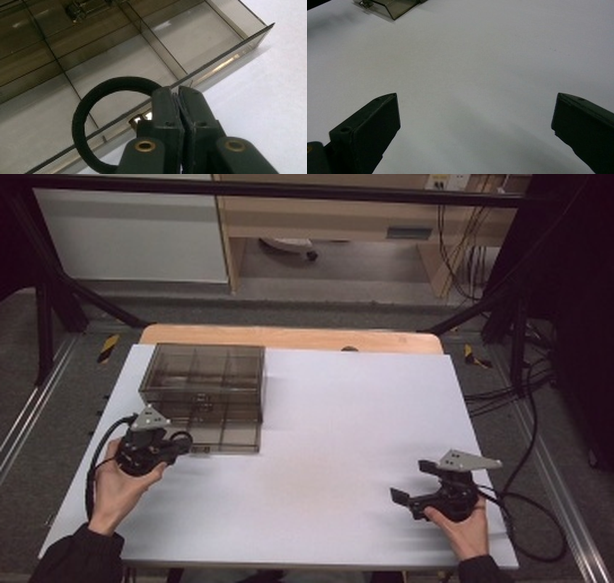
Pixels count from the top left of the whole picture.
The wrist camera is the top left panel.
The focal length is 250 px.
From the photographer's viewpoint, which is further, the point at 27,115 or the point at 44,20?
the point at 27,115

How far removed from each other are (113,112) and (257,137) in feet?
0.347

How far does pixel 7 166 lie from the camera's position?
6.10 inches

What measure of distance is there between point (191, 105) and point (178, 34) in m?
0.137

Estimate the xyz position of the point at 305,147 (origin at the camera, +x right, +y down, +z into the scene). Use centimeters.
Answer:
(10.8, 4.3, 17.5)

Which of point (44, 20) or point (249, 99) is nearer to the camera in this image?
point (44, 20)

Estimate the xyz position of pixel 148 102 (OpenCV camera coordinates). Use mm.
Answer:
(-3, 9, 152)

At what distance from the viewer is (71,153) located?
141 mm

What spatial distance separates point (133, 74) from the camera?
0.631ft

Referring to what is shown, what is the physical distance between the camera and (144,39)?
20.8cm

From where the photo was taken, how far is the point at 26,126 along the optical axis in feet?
0.552

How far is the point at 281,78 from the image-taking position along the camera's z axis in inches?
7.91

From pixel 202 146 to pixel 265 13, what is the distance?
0.673 feet

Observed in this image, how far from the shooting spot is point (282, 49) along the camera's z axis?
8.50 inches

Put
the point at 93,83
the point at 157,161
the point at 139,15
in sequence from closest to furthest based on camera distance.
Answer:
the point at 157,161
the point at 93,83
the point at 139,15

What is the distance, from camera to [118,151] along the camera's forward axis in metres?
0.165

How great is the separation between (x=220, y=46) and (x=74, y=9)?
0.401 feet
